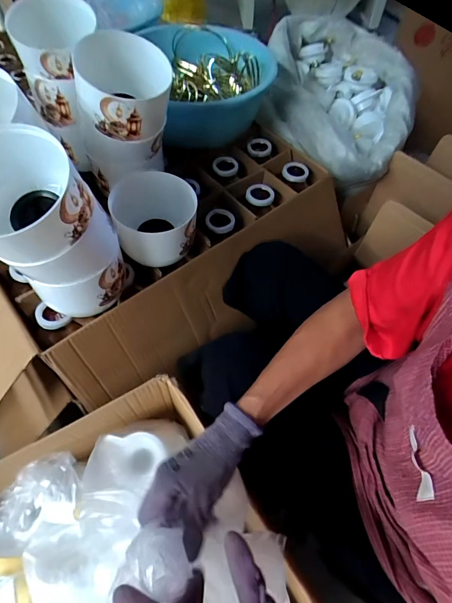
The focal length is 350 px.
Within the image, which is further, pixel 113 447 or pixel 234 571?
pixel 113 447

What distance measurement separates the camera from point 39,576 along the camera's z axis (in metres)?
0.469

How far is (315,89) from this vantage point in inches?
40.41

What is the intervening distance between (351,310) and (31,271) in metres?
0.402

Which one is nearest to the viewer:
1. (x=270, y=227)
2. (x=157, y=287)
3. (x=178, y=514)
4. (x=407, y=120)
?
(x=178, y=514)

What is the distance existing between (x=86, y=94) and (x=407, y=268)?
48.7 centimetres

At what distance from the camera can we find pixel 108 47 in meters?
0.521

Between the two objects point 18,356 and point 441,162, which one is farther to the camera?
point 441,162

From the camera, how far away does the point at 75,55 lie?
1.778 feet

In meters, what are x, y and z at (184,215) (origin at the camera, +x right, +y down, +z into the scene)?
(-0.077, -0.162, 0.664)

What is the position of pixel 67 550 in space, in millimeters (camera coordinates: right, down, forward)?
(-224, 351, 504)

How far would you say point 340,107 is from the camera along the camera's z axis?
0.978 m

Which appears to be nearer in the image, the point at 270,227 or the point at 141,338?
the point at 141,338

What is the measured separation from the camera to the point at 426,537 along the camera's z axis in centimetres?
29.3

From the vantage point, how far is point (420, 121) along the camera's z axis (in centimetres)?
89.8

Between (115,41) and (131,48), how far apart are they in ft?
0.097

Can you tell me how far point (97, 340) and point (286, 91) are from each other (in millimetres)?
785

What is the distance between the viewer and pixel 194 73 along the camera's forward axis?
85.5 cm

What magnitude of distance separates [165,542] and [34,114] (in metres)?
0.549

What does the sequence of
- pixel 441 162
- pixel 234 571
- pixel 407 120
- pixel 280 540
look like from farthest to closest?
pixel 441 162 > pixel 407 120 > pixel 280 540 > pixel 234 571

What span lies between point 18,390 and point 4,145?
53.0 cm

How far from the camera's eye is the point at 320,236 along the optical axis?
76.6 centimetres

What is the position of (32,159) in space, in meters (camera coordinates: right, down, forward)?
(-0.240, -0.176, 0.436)
